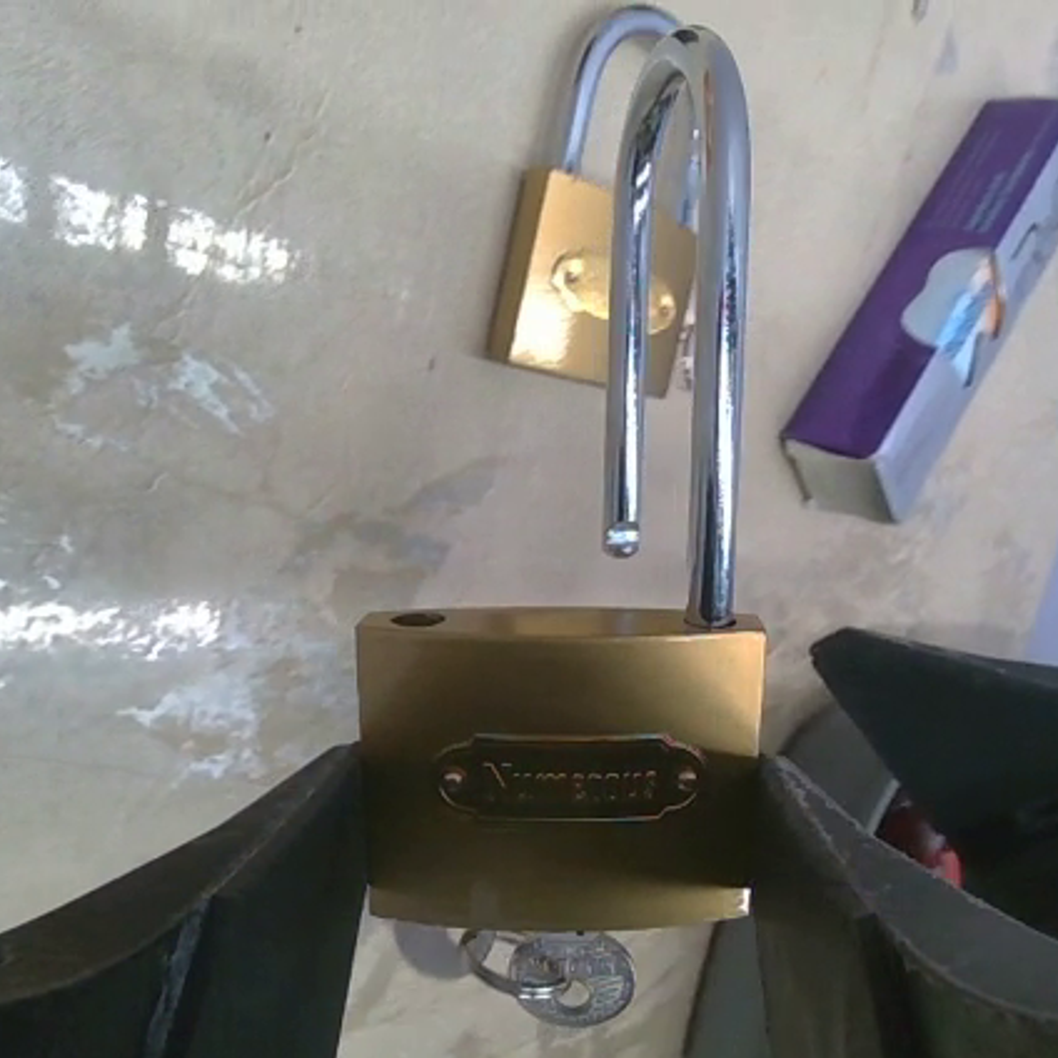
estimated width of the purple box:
59 mm
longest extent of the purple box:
194 mm
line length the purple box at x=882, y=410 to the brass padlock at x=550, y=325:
158 mm
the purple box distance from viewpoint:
365 mm
